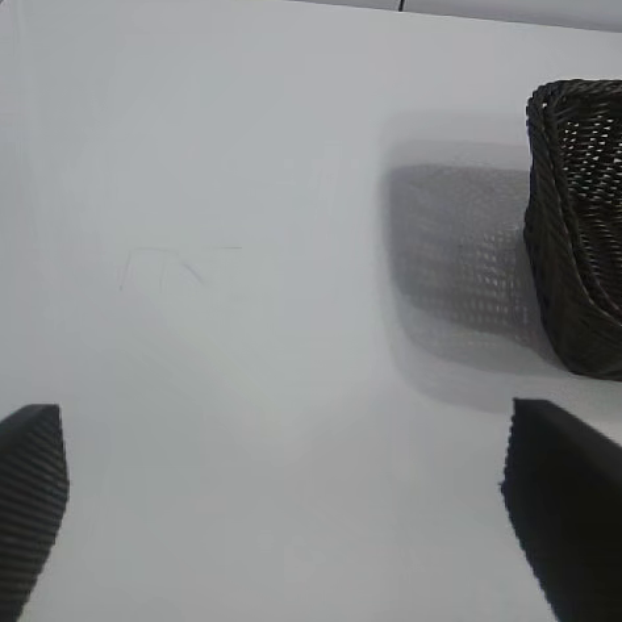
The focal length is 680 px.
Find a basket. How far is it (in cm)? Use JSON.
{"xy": [616, 213], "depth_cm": 49.6}
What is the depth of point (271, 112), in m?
0.558
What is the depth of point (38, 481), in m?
0.109
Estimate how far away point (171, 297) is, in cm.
43.2
